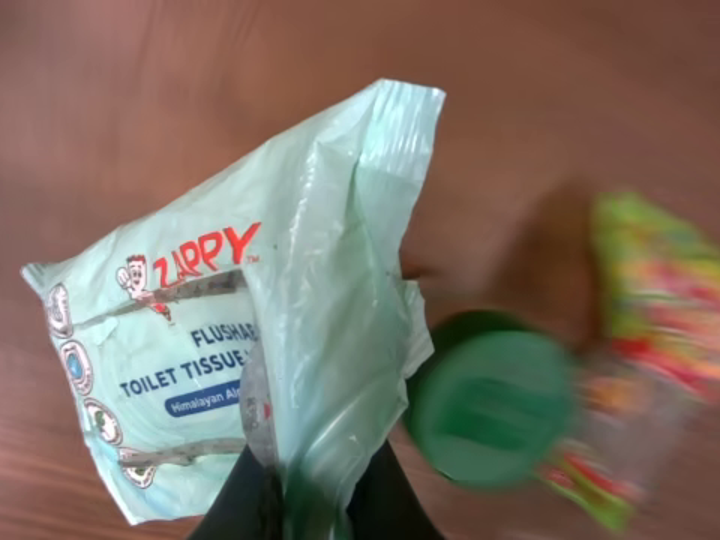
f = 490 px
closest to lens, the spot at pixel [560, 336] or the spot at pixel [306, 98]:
spot at pixel [306, 98]
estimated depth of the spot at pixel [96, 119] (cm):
20.7
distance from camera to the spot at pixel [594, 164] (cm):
26.9
